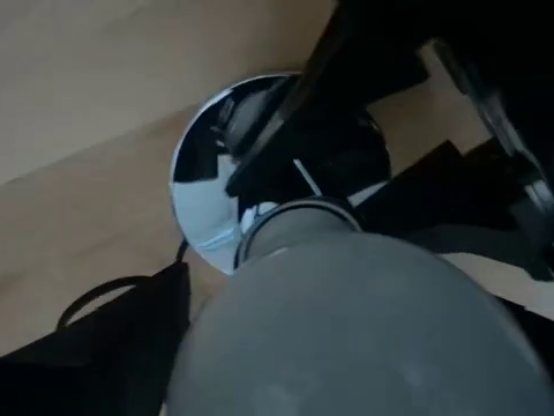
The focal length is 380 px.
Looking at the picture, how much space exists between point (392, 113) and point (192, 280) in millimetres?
130

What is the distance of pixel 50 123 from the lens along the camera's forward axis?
0.543ft

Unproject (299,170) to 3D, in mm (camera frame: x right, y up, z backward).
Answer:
(9, 15, -150)

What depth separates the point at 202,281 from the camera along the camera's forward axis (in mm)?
198

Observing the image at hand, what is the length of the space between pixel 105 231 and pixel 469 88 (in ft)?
0.546

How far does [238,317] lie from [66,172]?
5.98 inches

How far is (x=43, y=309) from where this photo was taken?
0.648 ft

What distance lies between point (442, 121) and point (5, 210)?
0.215m

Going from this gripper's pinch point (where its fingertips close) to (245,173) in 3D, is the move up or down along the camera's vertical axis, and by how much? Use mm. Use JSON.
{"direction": "up", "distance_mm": 31}

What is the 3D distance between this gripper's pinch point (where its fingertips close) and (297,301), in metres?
0.051

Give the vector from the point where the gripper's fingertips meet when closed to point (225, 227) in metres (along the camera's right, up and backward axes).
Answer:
(-0.030, 0.010, -0.072)

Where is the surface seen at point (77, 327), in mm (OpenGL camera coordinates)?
(-36, -22, -66)

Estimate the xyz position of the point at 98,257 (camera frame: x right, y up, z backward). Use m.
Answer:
(-0.092, -0.025, -0.190)

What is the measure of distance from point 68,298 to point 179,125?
0.113 meters

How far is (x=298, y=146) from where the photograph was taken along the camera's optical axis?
114 millimetres

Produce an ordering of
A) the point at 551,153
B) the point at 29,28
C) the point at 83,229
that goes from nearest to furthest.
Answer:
the point at 551,153 < the point at 29,28 < the point at 83,229

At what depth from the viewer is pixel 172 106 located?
6.58 inches

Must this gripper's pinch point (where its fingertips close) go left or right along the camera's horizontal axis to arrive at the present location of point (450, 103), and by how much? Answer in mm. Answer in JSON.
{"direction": "right", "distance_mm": 75}

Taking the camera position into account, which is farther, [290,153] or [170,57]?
[170,57]

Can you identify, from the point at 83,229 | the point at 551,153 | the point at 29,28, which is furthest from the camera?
the point at 83,229

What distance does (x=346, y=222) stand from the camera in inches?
3.93

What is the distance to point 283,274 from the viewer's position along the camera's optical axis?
0.062m

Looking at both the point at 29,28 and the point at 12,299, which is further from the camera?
the point at 12,299

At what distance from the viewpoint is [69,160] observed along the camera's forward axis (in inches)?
6.76

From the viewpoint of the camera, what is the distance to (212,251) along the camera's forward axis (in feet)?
0.611

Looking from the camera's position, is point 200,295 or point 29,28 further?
point 200,295

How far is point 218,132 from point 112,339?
0.390 ft
